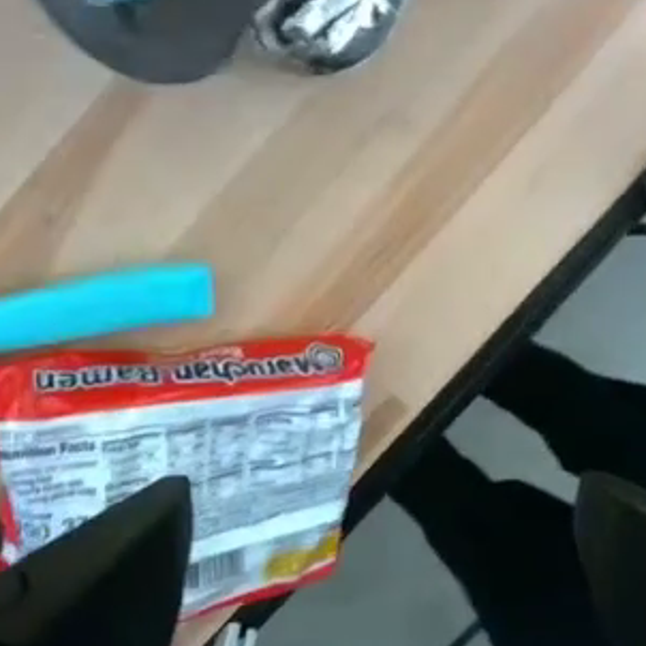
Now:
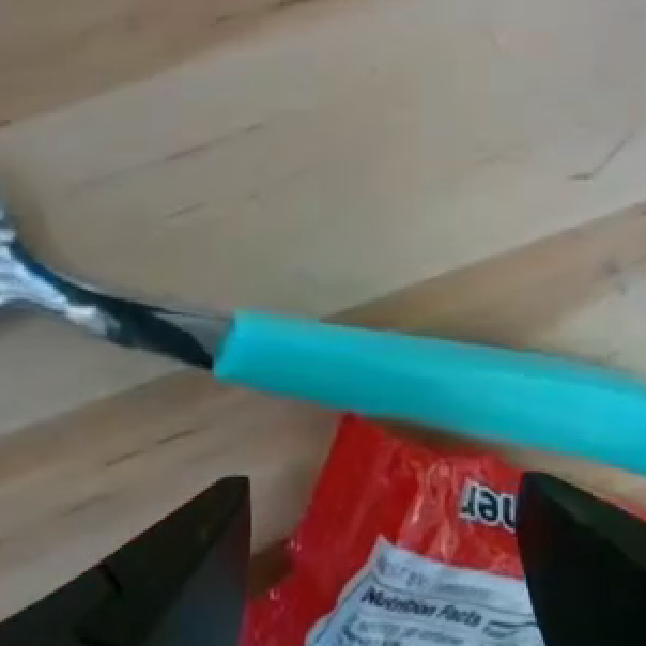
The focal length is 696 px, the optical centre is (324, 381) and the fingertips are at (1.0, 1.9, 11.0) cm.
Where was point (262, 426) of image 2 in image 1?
out of view
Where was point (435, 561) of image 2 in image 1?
[29, 421]
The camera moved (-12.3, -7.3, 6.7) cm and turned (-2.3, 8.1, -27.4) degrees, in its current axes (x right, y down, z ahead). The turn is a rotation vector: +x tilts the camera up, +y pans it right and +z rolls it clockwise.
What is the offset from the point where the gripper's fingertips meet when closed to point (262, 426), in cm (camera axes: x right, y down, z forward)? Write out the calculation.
Same point in image 1: out of view, so can't triangulate
Depth by eye ≈ 12.3 cm
Right of the camera = (x − centre x) × depth / focal length = (262 − 324) × 12.3 / 696 = -1.1 cm
Down from the camera = (y − centre y) × depth / focal length = (426 − 381) × 12.3 / 696 = 0.8 cm
Offset = (right, down, depth) − fingertips = (-1.1, 0.8, 12.3) − (1.0, 1.9, 11.0) = (-2.1, -1.1, 1.3) cm
Between the fingers? no
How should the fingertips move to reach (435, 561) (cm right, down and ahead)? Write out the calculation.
Same point in image 1: (29, 421)
Lens distortion: small
Corrected for the turn = (29, 421) rotated by (2.3, -8.1, 27.4) degrees = (-70, 221)
Disparity in x = -70 − 435 = -505 px
Pixels from centre = -70 − 324 = -394 px
Depth = (focal length × move right − pixels from centre × move ahead) / disparity = (696 × (-12.3) − (-394) × 6.7) / (-505) = (-8560.8 − (-2639.8)) / (-505) = -5921 / (-505) = 11.7 cm
Right of the camera = (x − centre x) × depth / focal length = (435 − 324) × 11.7 / 696 = 1.9 cm
Down from the camera = (y − centre y) × depth / focal length = (561 − 381) × 11.7 / 696 = 3.0 cm
Offset = (right, down, depth) − fingertips = (1.9, 3.0, 11.7) − (1.0, 1.9, 11.0) = (0.9, 1.1, 0.7) cm
Between the fingers? maybe
